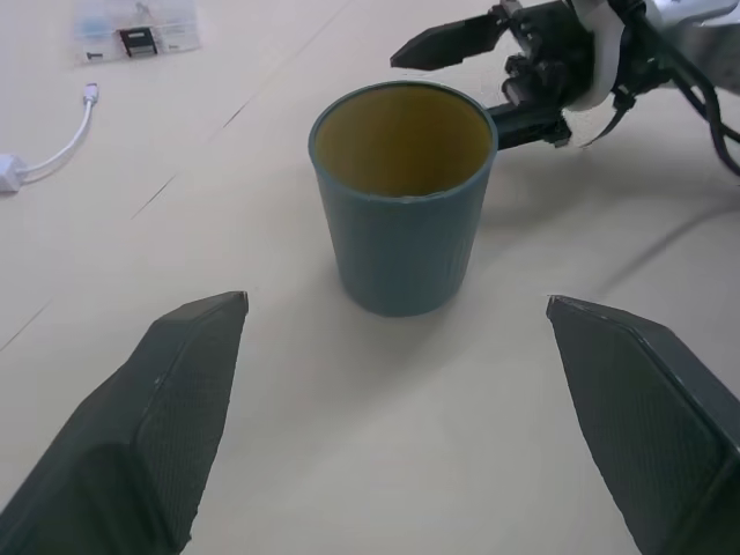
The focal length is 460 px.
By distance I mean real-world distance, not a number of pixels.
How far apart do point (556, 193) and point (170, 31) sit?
392mm

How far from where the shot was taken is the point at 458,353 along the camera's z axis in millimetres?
227

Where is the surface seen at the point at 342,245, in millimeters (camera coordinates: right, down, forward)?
(-13, -16, 221)

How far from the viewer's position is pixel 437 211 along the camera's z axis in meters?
0.19

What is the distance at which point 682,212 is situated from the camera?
0.28m

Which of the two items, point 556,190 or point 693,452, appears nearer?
point 693,452

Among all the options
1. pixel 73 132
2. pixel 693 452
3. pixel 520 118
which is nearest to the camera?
pixel 693 452

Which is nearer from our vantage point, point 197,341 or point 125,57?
point 197,341

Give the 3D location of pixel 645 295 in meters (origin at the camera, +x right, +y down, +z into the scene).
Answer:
(0.149, 0.009, 0.245)

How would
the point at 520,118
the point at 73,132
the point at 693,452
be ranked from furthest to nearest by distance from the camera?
the point at 73,132 > the point at 520,118 > the point at 693,452

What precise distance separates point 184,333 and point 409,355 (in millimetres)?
166

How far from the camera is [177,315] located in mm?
82

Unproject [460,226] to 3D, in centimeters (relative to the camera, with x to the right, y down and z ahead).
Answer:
(4.1, -2.4, 20.5)

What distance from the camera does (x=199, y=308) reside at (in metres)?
0.09

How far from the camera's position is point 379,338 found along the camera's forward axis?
235 millimetres

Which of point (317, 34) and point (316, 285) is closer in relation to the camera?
point (316, 285)

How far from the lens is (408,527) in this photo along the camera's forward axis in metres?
0.18

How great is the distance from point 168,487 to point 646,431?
0.07 metres

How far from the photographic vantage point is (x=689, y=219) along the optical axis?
0.28 meters

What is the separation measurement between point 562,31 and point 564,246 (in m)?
0.12

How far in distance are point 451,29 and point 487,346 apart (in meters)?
0.19

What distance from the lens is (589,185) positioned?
0.30 m

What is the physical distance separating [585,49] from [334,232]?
170mm
